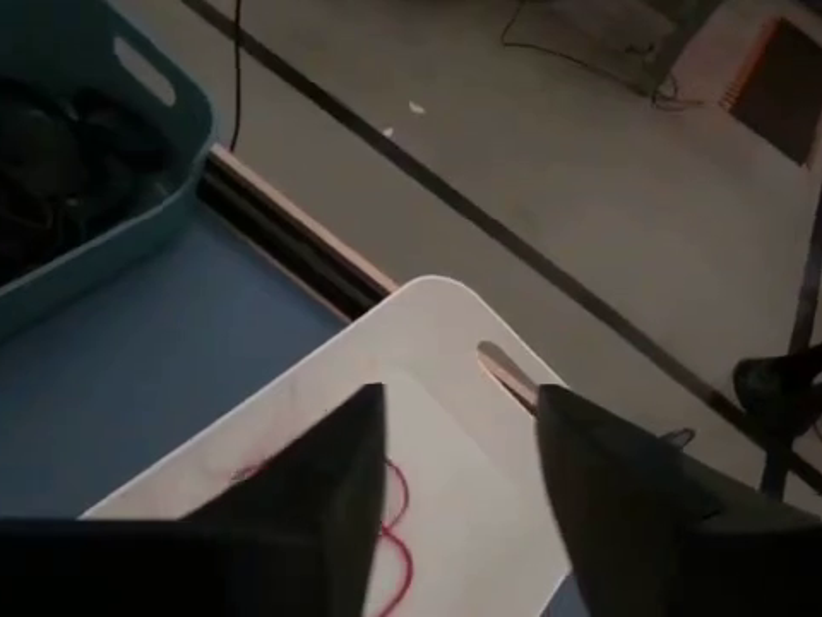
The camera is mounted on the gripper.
Question: Fingertips: closer than 600 millimeters to the teal basket at (60, 43)?
Answer: Yes

